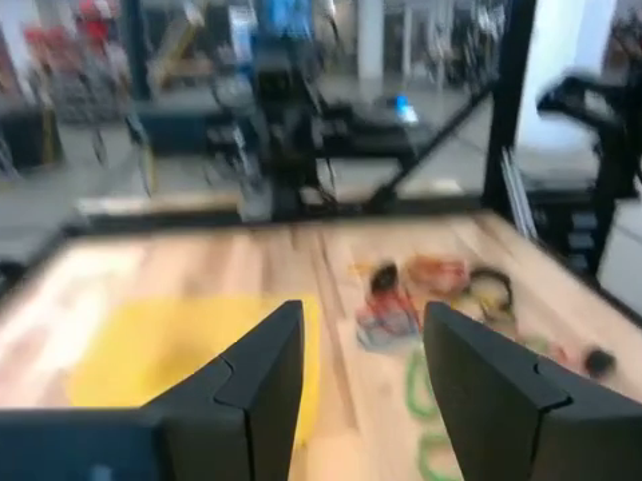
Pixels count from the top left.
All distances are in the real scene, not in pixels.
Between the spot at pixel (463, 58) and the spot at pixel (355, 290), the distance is 367 cm.
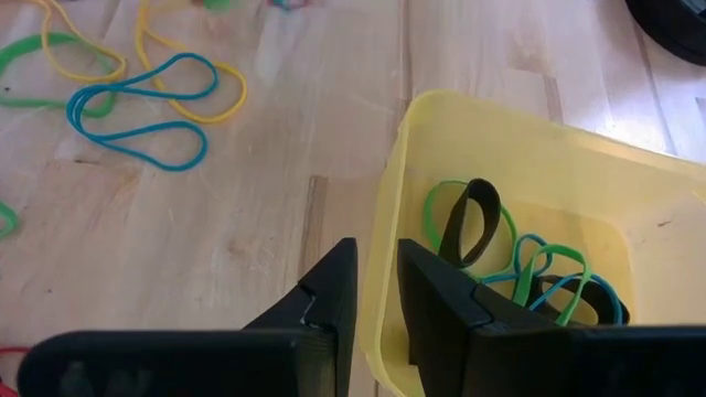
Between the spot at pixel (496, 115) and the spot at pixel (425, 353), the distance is 12 cm.
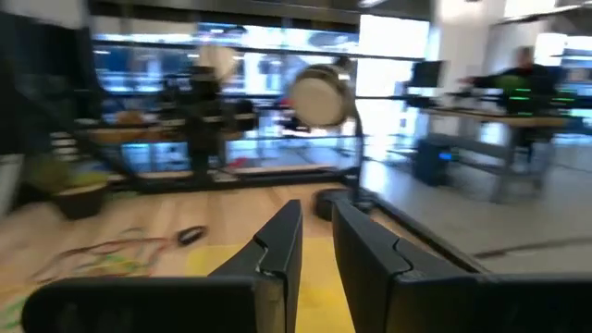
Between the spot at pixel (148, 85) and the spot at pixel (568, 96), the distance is 437 cm.
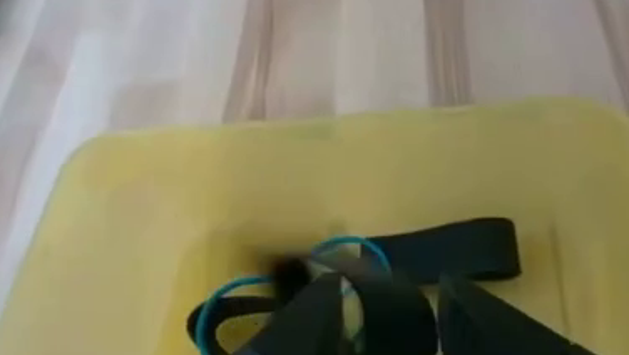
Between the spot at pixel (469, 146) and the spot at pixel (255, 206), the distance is 9 cm.
